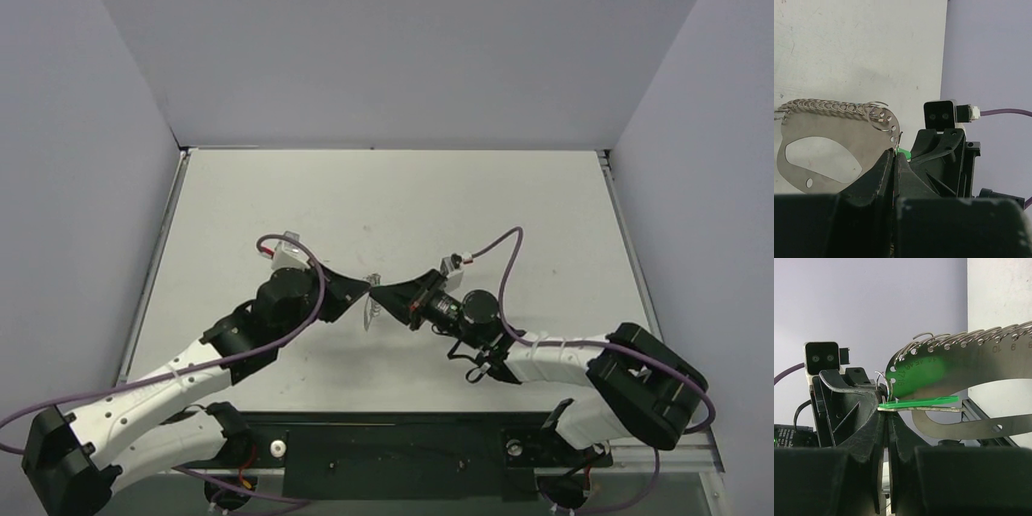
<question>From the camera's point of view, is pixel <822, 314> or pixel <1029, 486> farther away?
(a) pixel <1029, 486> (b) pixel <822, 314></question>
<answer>b</answer>
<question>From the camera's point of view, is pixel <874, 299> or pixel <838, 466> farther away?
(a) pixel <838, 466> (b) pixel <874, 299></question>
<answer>b</answer>
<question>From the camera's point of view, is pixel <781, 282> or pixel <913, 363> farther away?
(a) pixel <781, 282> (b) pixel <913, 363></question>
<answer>a</answer>
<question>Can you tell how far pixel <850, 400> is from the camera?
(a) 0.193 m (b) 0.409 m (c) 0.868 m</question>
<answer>a</answer>
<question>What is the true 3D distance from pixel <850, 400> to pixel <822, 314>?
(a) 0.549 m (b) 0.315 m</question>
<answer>a</answer>
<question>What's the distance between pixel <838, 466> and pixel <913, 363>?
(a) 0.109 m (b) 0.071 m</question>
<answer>a</answer>
